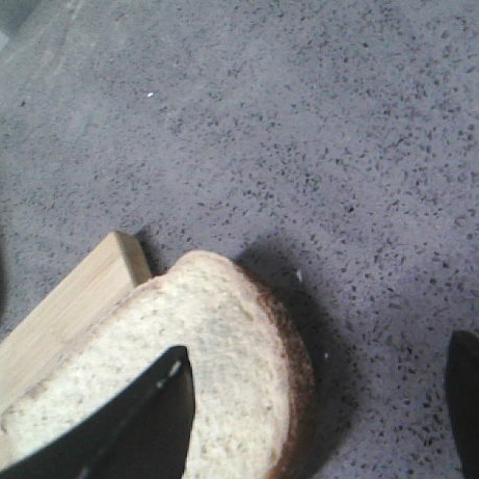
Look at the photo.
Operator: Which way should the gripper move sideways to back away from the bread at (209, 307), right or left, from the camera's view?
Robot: right
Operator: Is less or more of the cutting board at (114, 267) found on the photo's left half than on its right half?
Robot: more
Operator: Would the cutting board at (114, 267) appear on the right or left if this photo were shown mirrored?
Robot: right
